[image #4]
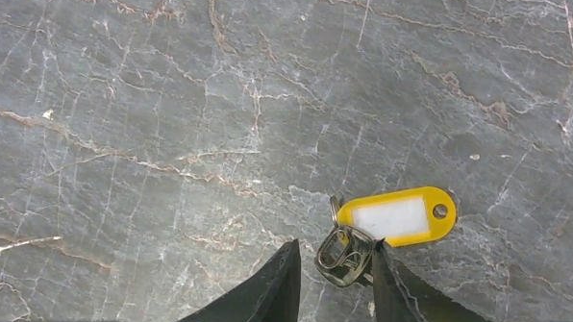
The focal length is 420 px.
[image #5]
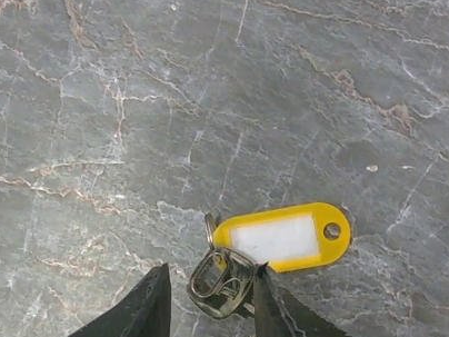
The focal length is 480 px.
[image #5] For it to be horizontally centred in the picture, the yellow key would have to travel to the left.
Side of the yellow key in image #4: right.
